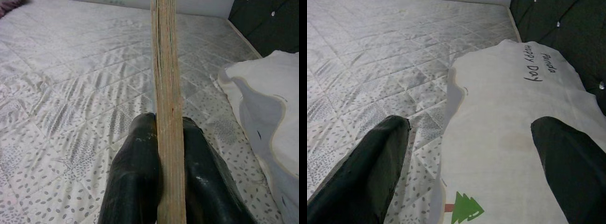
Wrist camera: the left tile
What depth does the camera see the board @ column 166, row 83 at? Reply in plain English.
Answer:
From the viewpoint of this photo, the board @ column 166, row 83 is 2.8 in away.
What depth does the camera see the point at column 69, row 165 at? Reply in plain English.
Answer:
From the viewpoint of this photo, the point at column 69, row 165 is 16.0 in away.
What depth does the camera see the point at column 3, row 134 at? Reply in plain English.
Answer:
From the viewpoint of this photo, the point at column 3, row 134 is 17.5 in away.
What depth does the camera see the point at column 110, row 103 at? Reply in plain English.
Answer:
From the viewpoint of this photo, the point at column 110, row 103 is 22.0 in away.
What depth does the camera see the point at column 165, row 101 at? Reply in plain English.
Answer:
From the viewpoint of this photo, the point at column 165, row 101 is 2.7 in away.
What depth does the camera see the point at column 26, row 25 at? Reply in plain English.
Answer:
From the viewpoint of this photo, the point at column 26, row 25 is 34.3 in away.
